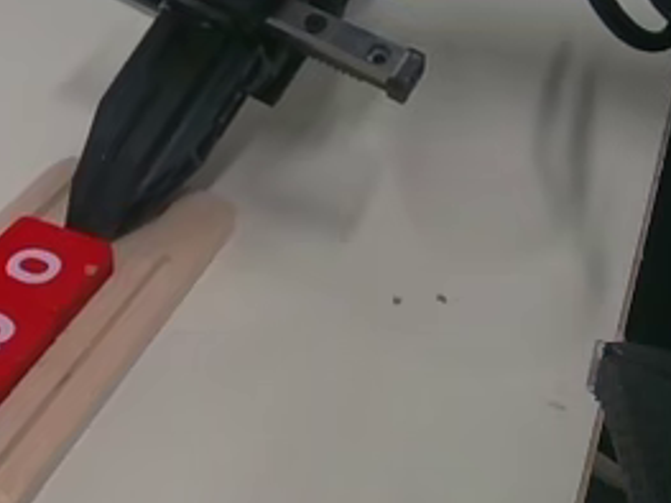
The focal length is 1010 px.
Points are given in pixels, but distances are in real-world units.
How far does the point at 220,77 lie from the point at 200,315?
0.240 ft

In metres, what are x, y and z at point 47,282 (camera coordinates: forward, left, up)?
(0.270, 0.078, -0.008)

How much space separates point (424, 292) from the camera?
30.3cm

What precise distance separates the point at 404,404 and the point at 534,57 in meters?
0.199

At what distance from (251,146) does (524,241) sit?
3.76 inches

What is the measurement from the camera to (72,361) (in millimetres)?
259

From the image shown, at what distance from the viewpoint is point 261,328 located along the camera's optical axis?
0.933 ft

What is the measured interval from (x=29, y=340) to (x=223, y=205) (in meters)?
0.088

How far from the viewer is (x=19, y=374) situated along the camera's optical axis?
0.816 feet

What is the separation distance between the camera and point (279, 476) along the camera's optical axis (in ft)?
0.803

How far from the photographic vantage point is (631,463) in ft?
0.339

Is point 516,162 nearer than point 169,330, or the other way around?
point 169,330

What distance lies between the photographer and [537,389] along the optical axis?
0.915 feet

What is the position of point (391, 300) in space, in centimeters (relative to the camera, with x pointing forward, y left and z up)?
(29.9, -1.5, -1.3)

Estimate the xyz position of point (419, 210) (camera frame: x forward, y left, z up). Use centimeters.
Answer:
(33.3, -2.6, 1.4)

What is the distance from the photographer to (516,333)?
29.5 centimetres

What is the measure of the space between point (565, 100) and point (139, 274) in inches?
7.35

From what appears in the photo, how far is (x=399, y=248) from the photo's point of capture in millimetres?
318

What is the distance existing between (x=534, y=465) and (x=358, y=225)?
0.098 meters
